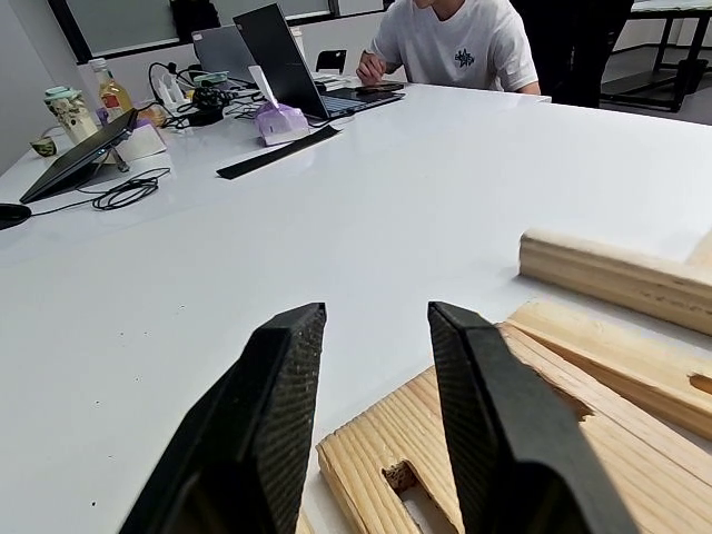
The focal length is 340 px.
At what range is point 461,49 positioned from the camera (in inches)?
37.94

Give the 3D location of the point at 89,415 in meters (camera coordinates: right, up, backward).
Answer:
(-0.189, -0.087, -0.230)

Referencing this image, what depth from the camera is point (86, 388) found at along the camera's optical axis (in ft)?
0.817

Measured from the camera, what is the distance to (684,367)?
17.4cm

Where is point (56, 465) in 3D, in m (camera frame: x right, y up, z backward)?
(-0.190, -0.109, -0.204)

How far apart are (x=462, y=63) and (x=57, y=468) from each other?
118.4 cm

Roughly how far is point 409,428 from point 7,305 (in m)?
0.444

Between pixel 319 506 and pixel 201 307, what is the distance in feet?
0.694

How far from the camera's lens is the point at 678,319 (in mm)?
215

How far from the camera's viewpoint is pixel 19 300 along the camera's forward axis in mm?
354

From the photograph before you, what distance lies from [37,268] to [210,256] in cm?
22.6

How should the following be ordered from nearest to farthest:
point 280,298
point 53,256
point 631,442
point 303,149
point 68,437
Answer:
point 631,442 < point 68,437 < point 280,298 < point 53,256 < point 303,149

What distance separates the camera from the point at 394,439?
0.165 metres

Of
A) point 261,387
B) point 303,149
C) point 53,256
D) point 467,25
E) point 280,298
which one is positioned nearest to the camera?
point 261,387

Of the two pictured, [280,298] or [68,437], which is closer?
[68,437]

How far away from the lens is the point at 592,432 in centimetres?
15.6

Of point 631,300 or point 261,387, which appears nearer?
point 261,387

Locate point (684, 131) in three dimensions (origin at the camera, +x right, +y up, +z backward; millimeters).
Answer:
(459, 226, -480)

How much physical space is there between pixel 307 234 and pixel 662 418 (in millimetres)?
336

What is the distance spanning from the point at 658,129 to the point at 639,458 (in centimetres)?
56.7

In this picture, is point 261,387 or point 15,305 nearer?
point 261,387

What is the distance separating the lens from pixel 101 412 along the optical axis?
23.1 cm

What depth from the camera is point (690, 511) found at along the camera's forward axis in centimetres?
12.8
